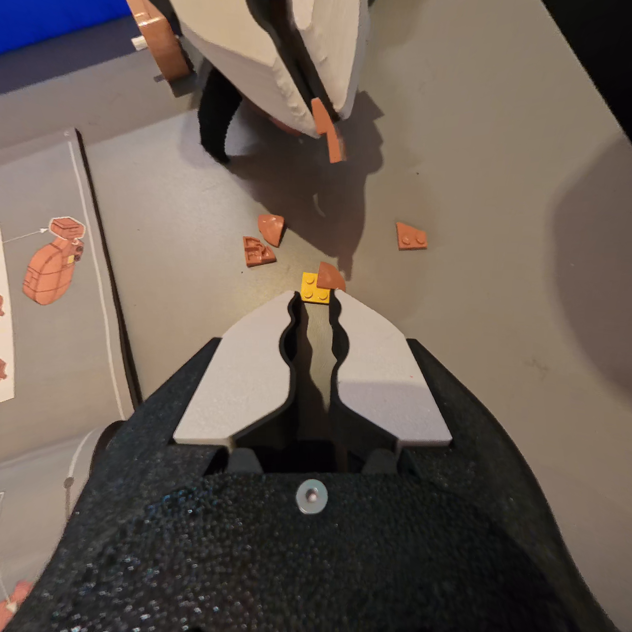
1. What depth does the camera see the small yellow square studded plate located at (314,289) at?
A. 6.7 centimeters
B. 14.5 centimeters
B. 14.5 centimeters
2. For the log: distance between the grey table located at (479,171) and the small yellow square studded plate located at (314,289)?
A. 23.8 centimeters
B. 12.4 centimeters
B. 12.4 centimeters
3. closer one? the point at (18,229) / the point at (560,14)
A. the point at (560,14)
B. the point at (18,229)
B. the point at (18,229)
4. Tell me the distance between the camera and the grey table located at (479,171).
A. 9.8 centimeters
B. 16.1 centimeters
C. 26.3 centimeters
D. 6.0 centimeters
B. 16.1 centimeters
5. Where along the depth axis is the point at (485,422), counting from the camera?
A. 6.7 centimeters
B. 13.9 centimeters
A. 6.7 centimeters
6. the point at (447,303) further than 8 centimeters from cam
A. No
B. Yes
B. Yes
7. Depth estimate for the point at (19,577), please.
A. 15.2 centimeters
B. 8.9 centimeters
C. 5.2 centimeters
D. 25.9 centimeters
B. 8.9 centimeters
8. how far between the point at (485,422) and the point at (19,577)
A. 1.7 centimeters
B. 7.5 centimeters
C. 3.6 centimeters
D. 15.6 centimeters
D. 15.6 centimeters
